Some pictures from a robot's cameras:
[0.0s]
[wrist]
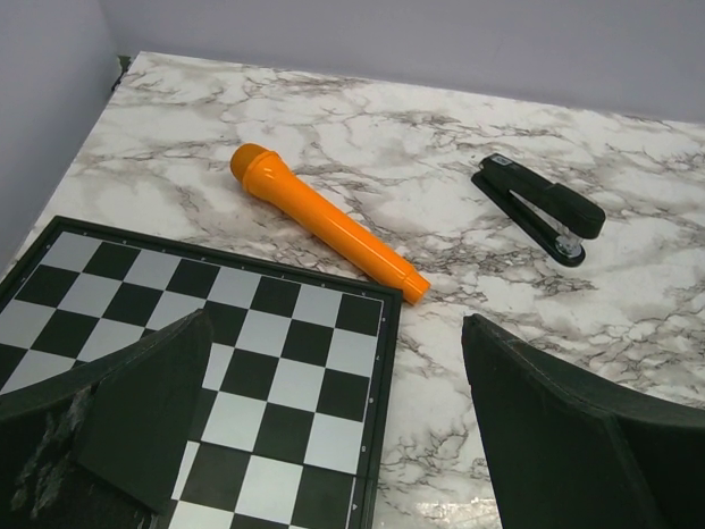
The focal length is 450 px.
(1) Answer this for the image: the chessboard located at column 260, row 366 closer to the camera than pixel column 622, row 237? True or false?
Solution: True.
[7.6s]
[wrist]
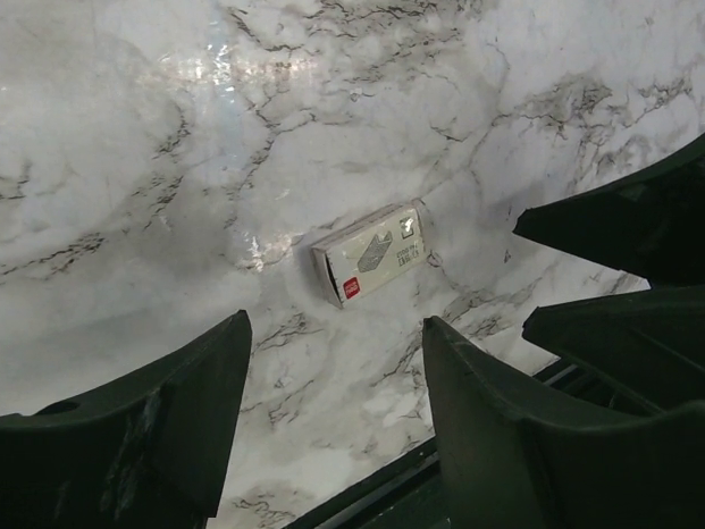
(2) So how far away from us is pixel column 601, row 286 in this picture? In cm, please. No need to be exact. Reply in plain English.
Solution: 39cm or so.
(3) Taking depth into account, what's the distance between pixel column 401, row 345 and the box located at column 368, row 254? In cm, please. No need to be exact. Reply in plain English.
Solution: Roughly 7cm.
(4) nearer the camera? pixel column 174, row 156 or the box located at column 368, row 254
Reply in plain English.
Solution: Pixel column 174, row 156, I think.
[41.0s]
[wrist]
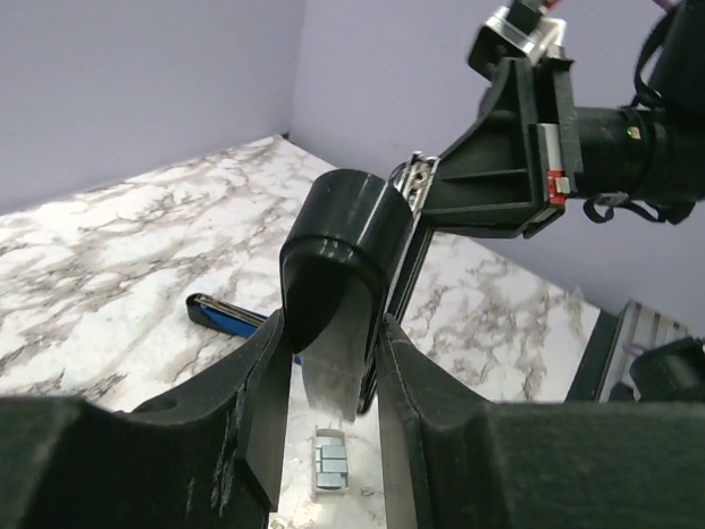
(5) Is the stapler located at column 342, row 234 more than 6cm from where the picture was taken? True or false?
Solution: True.
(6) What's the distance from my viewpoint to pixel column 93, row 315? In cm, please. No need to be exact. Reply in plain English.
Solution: About 49cm.
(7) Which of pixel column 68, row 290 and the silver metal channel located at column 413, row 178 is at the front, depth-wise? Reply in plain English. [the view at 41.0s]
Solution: The silver metal channel located at column 413, row 178 is nearer.
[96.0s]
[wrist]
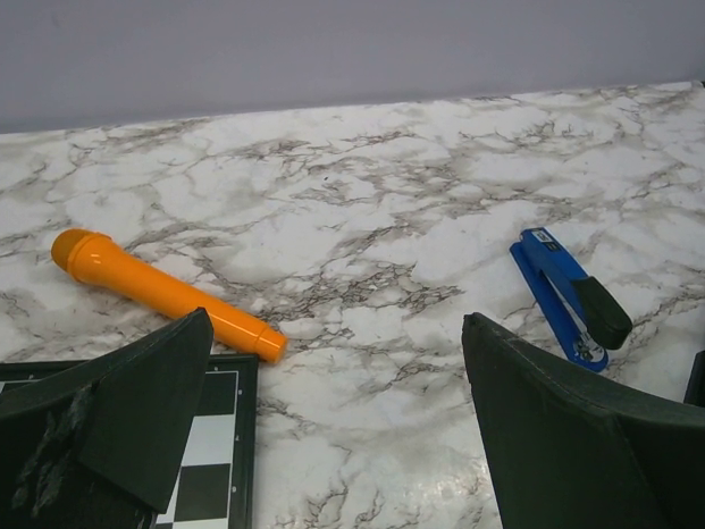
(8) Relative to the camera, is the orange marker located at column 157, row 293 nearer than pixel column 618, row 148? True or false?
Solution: True.
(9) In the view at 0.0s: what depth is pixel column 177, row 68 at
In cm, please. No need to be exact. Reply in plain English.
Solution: 59cm, roughly.
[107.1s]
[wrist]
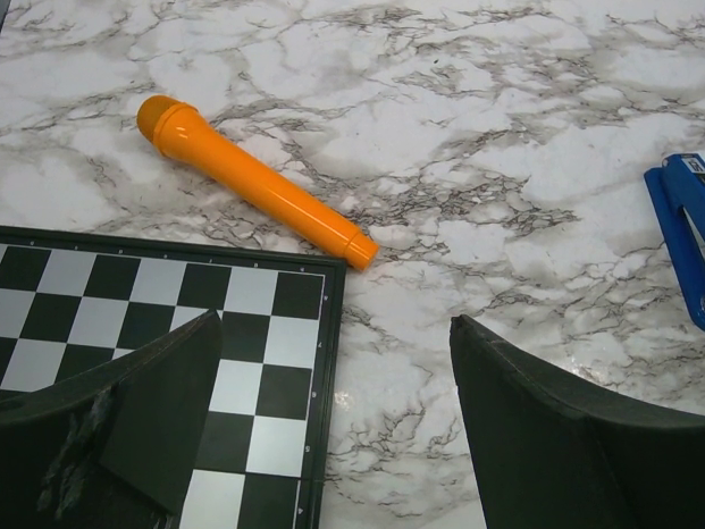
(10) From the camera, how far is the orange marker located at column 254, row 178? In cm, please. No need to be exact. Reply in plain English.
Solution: It's roughly 36cm from the lens.
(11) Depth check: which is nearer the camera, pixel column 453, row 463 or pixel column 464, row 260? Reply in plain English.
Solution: The nearer one is pixel column 453, row 463.
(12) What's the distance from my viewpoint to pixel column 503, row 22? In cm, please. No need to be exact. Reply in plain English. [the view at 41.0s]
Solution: Estimated at 29cm.
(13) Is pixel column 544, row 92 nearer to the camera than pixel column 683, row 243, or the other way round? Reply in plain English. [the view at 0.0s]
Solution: It looks like pixel column 683, row 243 is nearer.
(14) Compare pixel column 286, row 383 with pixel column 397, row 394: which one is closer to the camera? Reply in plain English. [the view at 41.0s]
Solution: Pixel column 397, row 394 is in front.
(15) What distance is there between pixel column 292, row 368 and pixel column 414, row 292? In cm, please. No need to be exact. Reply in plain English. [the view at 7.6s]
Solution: Best guess: 8cm.
